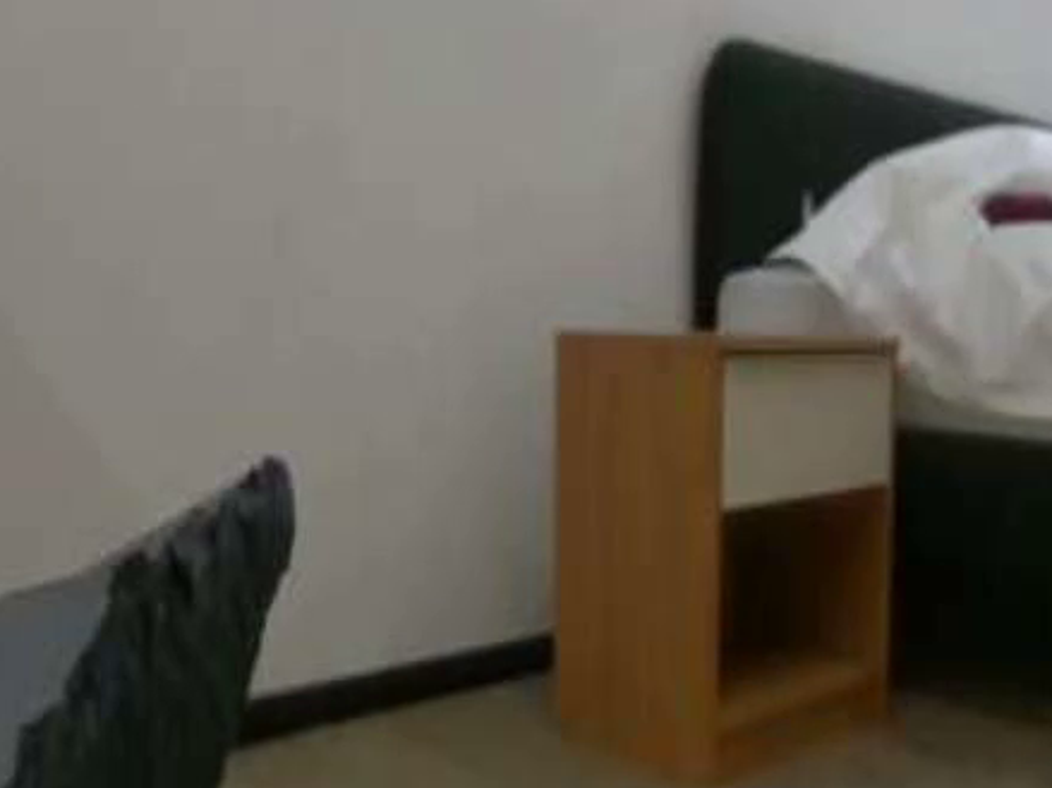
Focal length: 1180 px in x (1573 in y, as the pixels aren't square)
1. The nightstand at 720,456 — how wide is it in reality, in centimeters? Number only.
49.8
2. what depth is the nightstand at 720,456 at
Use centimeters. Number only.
147.2
